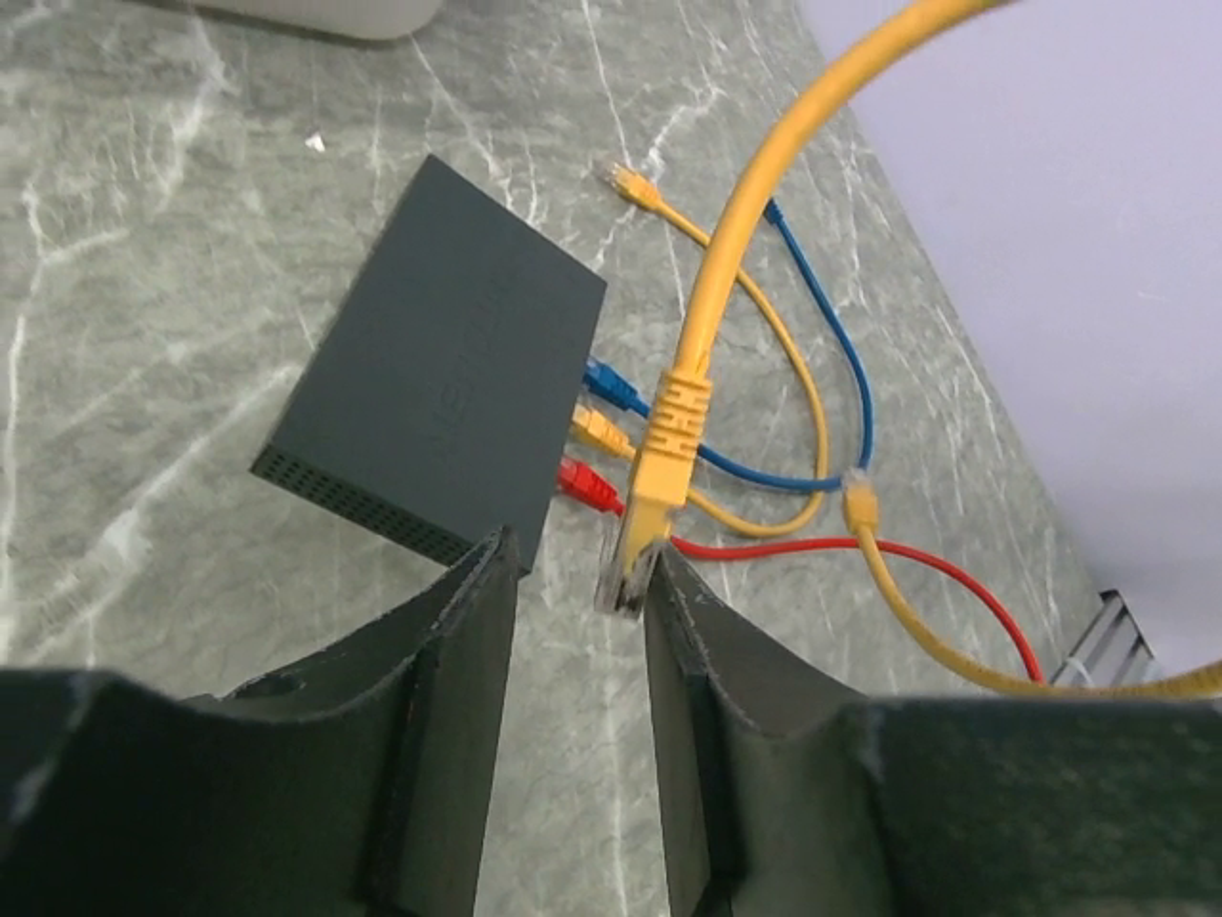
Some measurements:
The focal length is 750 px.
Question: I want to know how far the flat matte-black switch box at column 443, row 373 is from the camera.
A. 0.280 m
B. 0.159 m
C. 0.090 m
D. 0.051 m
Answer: A.

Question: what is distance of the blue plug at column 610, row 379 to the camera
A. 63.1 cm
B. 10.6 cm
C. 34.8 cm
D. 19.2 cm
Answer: C.

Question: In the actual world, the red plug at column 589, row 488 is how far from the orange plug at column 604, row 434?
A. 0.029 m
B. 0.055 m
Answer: A.

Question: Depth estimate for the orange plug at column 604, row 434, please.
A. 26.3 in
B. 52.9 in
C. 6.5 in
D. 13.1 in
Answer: D.

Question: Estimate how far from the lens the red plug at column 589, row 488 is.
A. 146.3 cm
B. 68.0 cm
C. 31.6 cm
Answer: C.

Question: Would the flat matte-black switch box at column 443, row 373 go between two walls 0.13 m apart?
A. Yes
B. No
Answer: A.

